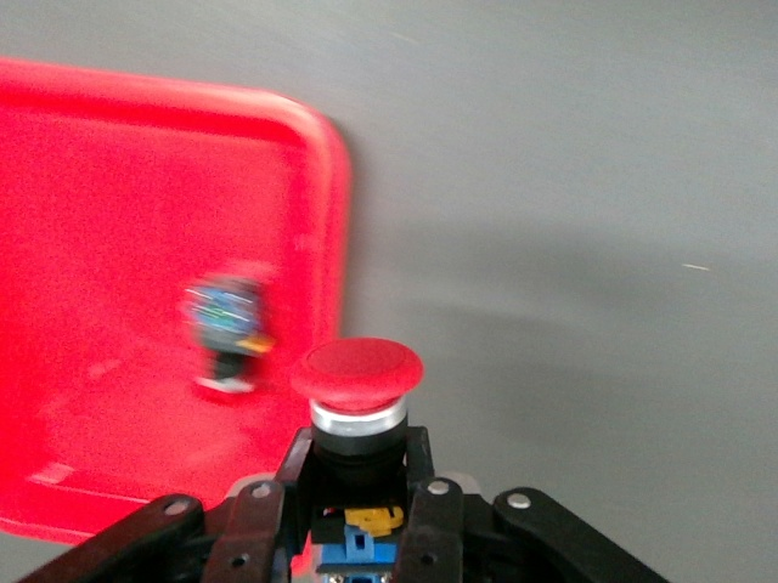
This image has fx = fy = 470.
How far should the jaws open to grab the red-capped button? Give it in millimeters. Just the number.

38

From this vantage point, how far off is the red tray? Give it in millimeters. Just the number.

283

